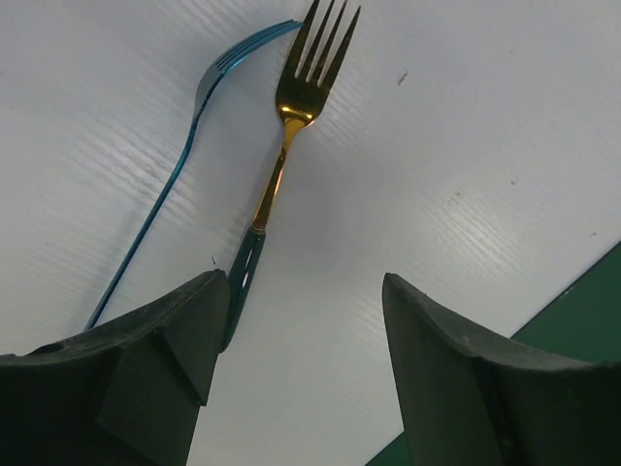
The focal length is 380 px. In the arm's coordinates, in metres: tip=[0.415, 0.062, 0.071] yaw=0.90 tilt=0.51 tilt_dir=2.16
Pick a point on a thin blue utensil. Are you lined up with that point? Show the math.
Thin blue utensil: pixel (238, 52)
Spot straight below the gripper: (288, 222)
Offset right in the image ≈ -0.020 m
Offset up in the image ≈ 0.082 m
Image right, in the arm's axes = (cos(yaw), sin(yaw)) = (cos(0.90), sin(0.90)) = (0.622, 0.783)
Image up, in the arm's axes = (-sin(yaw), cos(yaw)) = (-0.783, 0.622)
Move = offset right × image right + offset up × image up = -0.020 × (0.622, 0.783) + 0.082 × (-0.783, 0.622) = (-0.077, 0.035) m
Goal = tip + move = (0.415, 0.062) + (-0.077, 0.035) = (0.338, 0.097) m
Length of the move = √((-0.077)² + 0.035²) = 0.085 m
Lined up (within 0.02 m)? 0.085 ≥ 0.02, so no
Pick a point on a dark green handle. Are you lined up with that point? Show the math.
Dark green handle: pixel (248, 254)
Spot straight below the gripper: (288, 222)
Offset right in the image ≈ -0.022 m
Offset up in the image ≈ -0.015 m
Image right, in the arm's axes = (cos(yaw), sin(yaw)) = (cos(0.90), sin(0.90)) = (0.622, 0.783)
Image up, in the arm's axes = (-sin(yaw), cos(yaw)) = (-0.783, 0.622)
Move = offset right × image right + offset up × image up = -0.022 × (0.622, 0.783) + (-0.015) × (-0.783, 0.622) = (-0.002, -0.027) m
Goal = tip + move = (0.415, 0.062) + (-0.002, -0.027) = (0.413, 0.035) m
Length of the move = √((-0.002)² + (-0.027)²) = 0.027 m
Lined up (within 0.02 m)? 0.027 ≥ 0.02, so no
